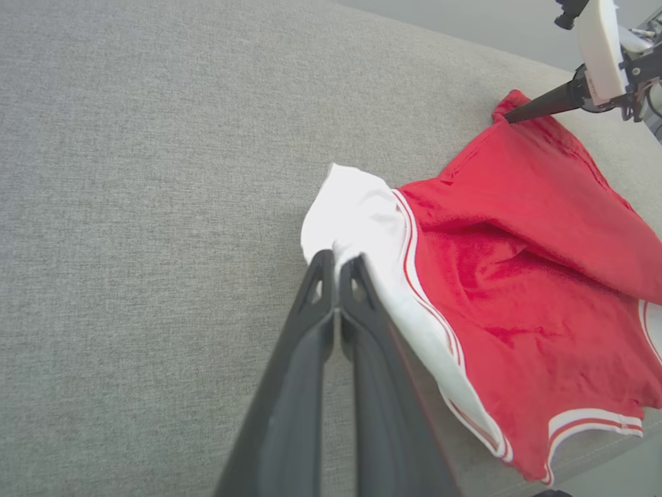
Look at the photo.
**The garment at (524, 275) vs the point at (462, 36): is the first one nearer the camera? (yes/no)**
Yes

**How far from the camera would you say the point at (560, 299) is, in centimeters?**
27.7 centimeters

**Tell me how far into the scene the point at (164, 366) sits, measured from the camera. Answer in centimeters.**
17.0 centimeters

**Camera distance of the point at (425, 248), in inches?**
9.4 inches

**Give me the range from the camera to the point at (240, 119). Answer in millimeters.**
236 millimeters

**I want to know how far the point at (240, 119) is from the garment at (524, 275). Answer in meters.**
0.250 meters

